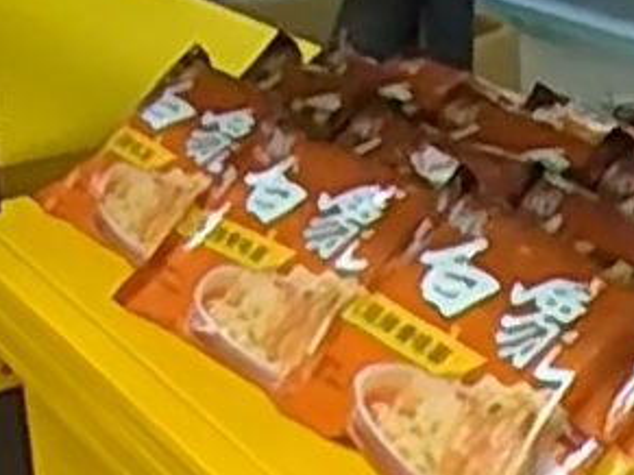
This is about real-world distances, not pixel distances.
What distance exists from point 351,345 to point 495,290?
0.241ft

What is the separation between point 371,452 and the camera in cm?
63.3

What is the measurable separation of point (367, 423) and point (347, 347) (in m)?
0.05

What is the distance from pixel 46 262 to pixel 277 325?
0.953ft

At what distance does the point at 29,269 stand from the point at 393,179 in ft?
1.02

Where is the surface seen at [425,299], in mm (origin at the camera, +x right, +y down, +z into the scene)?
(48, 27, 664)

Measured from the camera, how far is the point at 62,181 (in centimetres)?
95.4

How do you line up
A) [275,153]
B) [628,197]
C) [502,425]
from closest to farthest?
[502,425] < [628,197] < [275,153]

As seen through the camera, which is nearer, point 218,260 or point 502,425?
point 502,425

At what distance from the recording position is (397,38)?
3.690 ft

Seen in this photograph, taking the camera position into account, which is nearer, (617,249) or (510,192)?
(617,249)

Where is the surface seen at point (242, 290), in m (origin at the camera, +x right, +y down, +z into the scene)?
(-0.037, 0.027, 0.749)

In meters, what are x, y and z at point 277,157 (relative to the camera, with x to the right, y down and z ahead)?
(-0.021, -0.042, 0.802)

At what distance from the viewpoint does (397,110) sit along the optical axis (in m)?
0.87

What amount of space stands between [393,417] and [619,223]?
0.14 m

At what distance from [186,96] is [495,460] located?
0.41 m

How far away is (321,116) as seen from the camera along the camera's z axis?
86.7cm

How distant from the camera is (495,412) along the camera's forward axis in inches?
23.52

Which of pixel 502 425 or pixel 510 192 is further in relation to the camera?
pixel 510 192

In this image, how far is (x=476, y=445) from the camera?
594 millimetres

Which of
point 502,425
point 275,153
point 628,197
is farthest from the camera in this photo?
point 275,153

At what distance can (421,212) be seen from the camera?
719 millimetres

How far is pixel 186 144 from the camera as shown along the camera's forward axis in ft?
2.90
